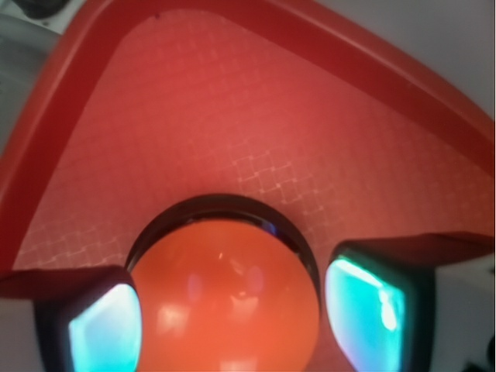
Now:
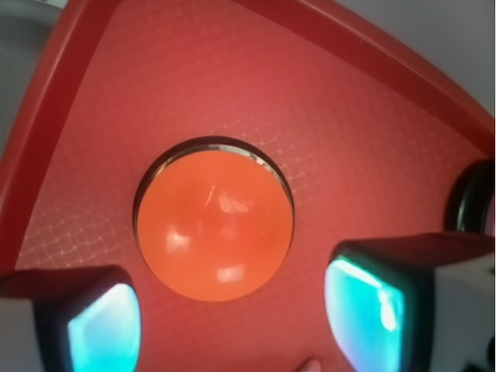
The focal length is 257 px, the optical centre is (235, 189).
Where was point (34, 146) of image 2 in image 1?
[16, 193]
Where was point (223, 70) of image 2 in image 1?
[241, 111]
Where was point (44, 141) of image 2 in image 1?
[29, 187]
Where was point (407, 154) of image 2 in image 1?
[462, 219]
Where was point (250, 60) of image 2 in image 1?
[275, 100]
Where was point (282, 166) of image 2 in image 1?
[308, 230]
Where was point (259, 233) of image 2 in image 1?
[274, 334]
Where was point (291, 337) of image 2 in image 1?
out of view
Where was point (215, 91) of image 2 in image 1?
[231, 136]
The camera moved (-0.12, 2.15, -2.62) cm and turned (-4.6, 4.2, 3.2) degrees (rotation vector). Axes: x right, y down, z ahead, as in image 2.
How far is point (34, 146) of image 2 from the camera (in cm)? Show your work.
Match in image 1: (16, 193)
Lens distortion: too large to triangulate
Depth by eye ≈ 12.7 cm
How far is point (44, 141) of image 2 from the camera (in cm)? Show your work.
Match in image 1: (29, 187)
Lens distortion: too large to triangulate
Depth by eye ≈ 13.1 cm
